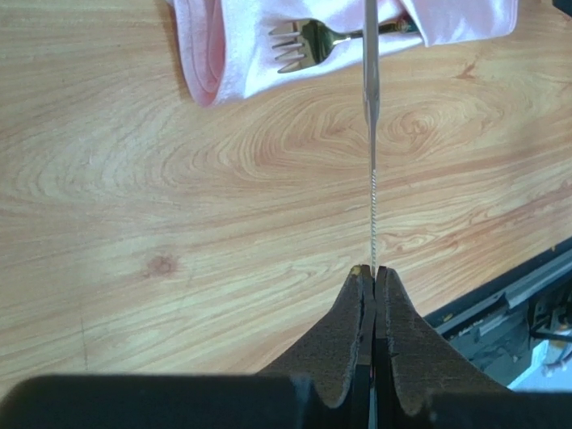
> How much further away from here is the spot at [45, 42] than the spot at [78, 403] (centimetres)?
18.7 cm
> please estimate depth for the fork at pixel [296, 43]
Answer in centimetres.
27.2 cm
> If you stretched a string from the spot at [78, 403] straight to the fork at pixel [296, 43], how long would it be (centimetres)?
25.7 cm
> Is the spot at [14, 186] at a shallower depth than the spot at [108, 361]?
Yes
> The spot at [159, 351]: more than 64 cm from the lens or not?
No
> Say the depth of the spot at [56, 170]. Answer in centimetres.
23.8 cm
